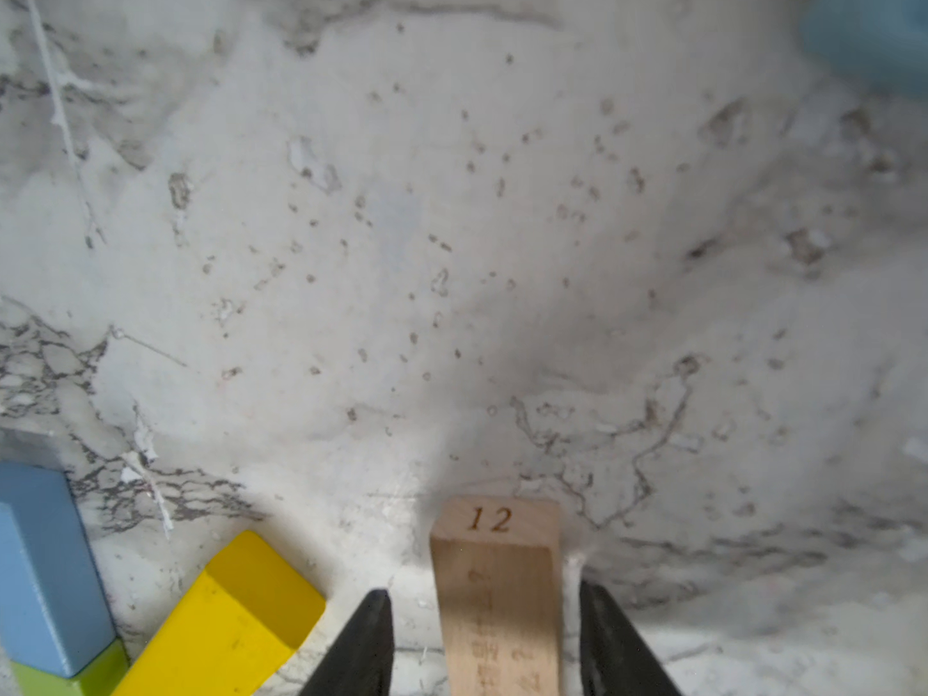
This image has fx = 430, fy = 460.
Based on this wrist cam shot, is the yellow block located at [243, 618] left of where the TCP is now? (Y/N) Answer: Y.
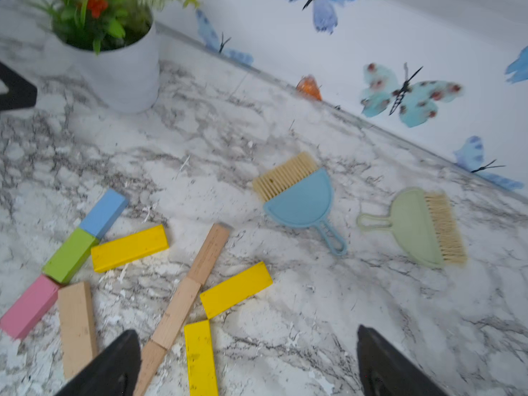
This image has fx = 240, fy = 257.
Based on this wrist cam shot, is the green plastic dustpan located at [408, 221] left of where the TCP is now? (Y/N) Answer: N.
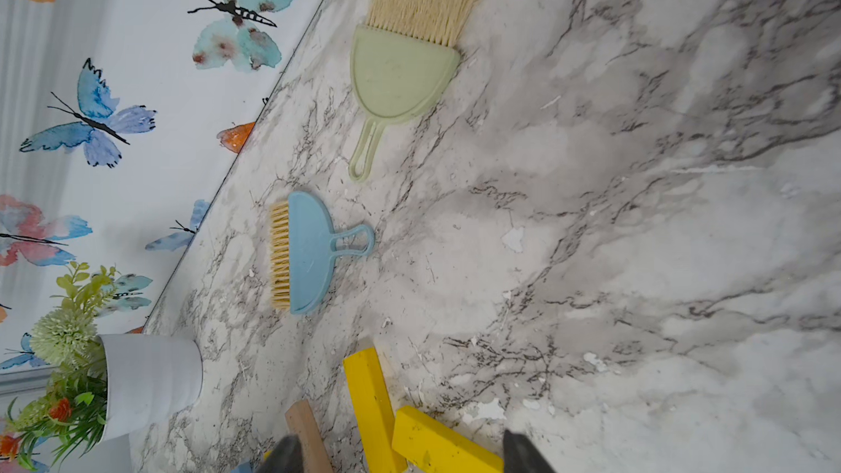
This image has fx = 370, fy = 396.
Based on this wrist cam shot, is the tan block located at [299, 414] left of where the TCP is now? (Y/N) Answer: Y.
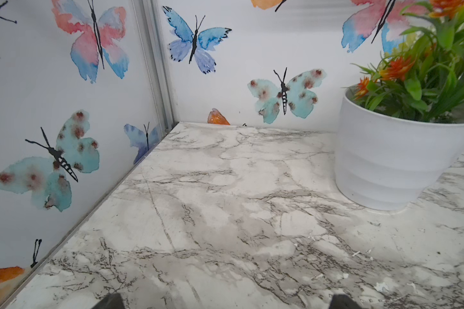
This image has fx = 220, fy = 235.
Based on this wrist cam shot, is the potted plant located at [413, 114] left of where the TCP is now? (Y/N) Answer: N.
